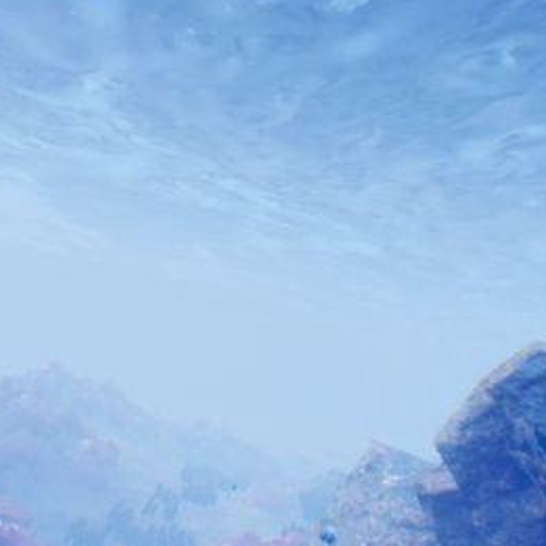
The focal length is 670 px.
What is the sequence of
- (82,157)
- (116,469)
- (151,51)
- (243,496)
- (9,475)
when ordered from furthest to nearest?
(82,157) → (243,496) → (116,469) → (9,475) → (151,51)

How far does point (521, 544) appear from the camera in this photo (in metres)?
8.26

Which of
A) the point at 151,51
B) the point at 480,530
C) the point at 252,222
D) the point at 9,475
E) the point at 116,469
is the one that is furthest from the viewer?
the point at 252,222

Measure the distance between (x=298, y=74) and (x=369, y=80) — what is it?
6.54 feet

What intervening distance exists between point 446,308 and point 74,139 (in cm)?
4003

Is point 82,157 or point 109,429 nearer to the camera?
point 109,429

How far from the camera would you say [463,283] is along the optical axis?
1842 inches

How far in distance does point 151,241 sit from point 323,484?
30.1 metres

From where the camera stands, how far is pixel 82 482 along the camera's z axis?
21.7 m

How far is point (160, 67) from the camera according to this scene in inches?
771

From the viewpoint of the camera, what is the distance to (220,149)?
26568mm

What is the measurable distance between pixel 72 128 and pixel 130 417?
561 inches

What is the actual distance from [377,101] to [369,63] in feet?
7.90

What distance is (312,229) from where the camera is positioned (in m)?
38.1

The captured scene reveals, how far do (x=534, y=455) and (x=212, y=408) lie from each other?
67.8 m

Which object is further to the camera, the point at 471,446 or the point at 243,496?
the point at 243,496

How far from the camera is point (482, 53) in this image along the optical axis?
16171 mm

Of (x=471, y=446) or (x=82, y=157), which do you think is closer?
(x=471, y=446)

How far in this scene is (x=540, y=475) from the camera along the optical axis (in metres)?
7.76

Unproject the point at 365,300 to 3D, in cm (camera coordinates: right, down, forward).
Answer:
(807, 197, 6372)

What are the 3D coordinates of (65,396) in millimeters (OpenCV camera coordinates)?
(-9172, 5181, 29396)

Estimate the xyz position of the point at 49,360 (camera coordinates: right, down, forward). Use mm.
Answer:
(-10272, 3795, 30238)

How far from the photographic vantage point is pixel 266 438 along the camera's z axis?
172ft
